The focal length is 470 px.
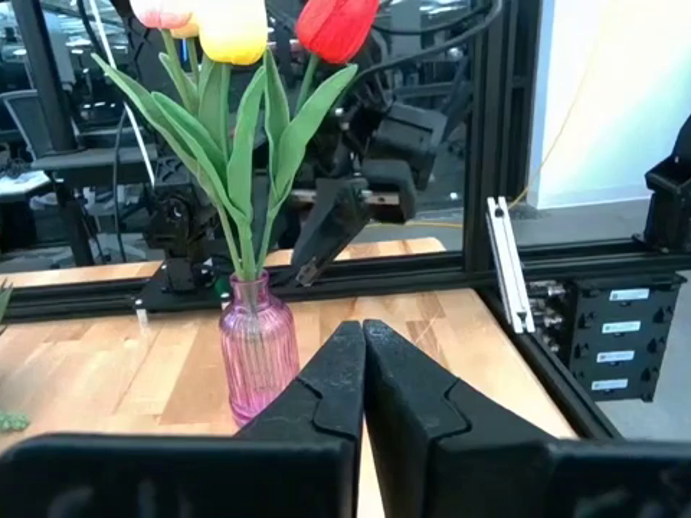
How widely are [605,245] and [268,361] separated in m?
0.484

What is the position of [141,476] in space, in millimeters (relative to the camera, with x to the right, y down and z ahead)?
(-16, 17, 34)

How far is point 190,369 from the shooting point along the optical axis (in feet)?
1.508

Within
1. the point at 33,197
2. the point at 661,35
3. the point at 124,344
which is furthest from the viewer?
the point at 661,35

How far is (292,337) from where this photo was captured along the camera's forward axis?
1.198ft

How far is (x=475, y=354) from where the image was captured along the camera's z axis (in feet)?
1.522

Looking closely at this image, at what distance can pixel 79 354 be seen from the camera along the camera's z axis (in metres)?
0.494

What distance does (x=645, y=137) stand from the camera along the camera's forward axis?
3162mm

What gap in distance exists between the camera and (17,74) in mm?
2949

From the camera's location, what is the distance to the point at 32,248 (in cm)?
319.2

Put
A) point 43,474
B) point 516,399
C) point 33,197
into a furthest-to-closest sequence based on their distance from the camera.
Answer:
point 33,197
point 516,399
point 43,474

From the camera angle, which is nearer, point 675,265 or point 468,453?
point 468,453

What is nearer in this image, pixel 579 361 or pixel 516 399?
pixel 516 399

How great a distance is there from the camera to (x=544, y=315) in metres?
0.618

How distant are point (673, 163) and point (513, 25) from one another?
27.1 centimetres

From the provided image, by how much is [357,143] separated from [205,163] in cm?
19.4

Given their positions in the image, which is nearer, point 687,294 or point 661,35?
point 687,294

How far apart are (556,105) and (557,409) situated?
10.384 feet

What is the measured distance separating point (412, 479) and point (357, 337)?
0.032 metres

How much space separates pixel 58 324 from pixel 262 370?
36.8 cm

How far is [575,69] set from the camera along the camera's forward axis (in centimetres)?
303.2

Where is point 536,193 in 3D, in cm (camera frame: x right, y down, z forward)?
(130.9, -45.3, 334.7)

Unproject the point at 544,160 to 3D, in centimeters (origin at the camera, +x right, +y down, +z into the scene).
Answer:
(131.3, -65.4, 321.3)
